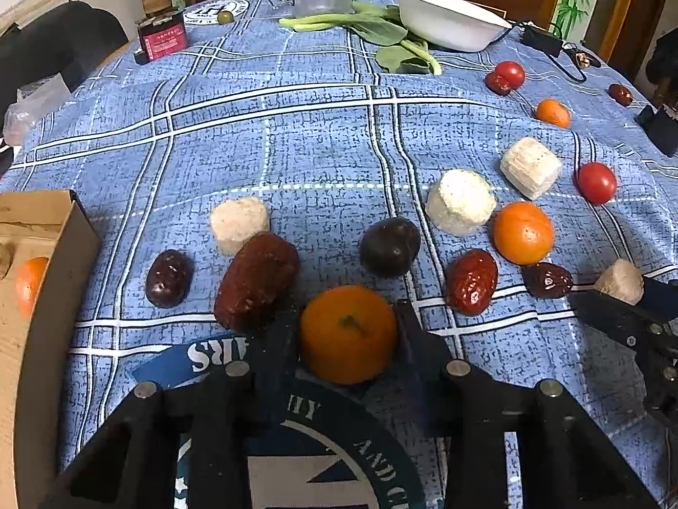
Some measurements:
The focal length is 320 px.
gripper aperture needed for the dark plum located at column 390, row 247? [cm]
3 centimeters.
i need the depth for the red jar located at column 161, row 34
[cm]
26 centimeters.
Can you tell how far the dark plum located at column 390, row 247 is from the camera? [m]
0.13 meters.
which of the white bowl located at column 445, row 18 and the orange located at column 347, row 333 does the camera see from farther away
The white bowl.
